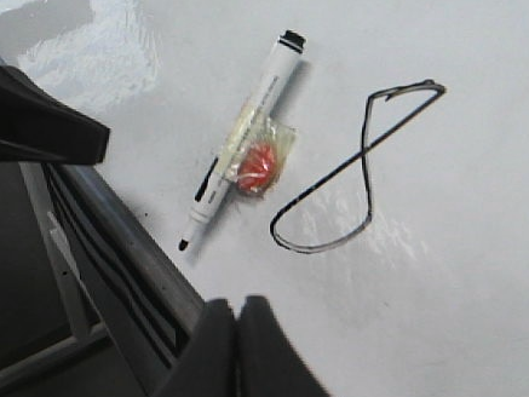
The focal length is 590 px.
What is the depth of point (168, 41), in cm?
43.7
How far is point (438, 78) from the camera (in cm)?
27.4
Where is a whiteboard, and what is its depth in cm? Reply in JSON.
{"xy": [458, 326], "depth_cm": 24.0}
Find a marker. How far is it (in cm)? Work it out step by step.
Pixel: (283, 58)
Endpoints: (181, 249), (296, 33)
Apparent size = √((296 − 181)² + (249 − 33)²) = 245 px
True size ≈ 13.5 cm
Distance from the camera = focal length × true size / apparent size = 590 × 13.5 / 245 = 32.5 cm
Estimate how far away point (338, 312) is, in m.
0.279
